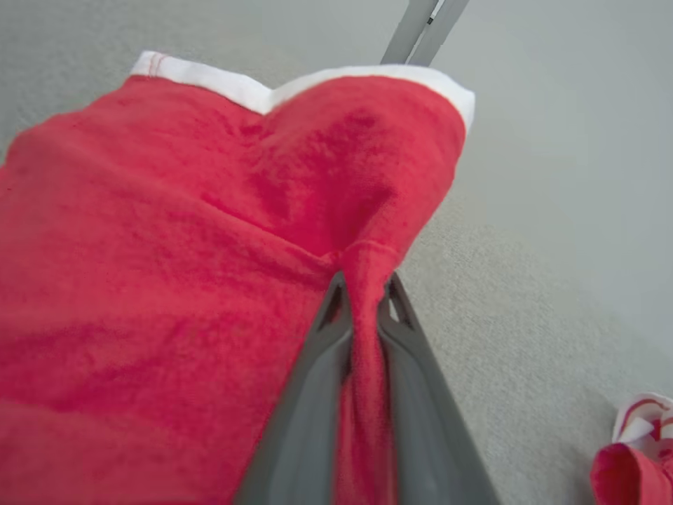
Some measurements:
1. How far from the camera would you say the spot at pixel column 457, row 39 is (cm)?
That's 52.0 centimetres.
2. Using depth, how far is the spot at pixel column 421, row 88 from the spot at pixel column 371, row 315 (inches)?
Roughly 2.7 inches in a straight line.
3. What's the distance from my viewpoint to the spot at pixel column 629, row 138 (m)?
0.477 metres, roughly.
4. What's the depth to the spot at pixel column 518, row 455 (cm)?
The spot at pixel column 518, row 455 sits about 17.2 centimetres away.
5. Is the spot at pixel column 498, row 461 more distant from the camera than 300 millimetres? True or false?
false
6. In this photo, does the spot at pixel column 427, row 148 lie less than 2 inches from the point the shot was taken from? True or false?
false
